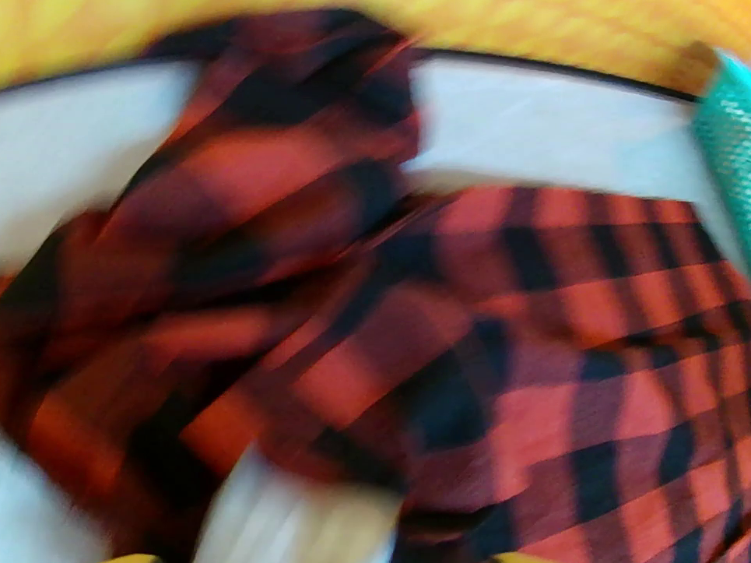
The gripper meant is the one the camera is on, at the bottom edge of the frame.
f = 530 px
The gap between the jaw tips and the shirt at 514,366 is about 185mm.
